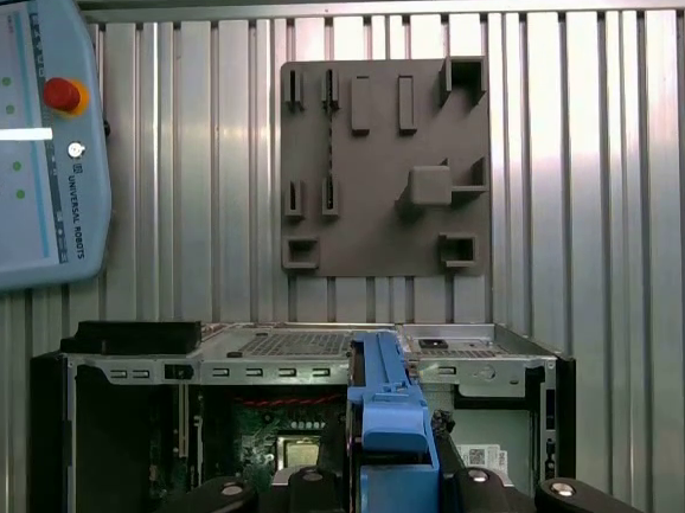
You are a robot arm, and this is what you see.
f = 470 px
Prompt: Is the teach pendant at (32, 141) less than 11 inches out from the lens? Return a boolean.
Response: False

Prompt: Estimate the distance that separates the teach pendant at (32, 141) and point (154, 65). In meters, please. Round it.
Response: About 0.14 meters

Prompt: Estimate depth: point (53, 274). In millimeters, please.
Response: About 454 millimeters

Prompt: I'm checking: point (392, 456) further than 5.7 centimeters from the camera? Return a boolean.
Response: True

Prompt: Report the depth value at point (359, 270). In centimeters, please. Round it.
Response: About 47 centimeters

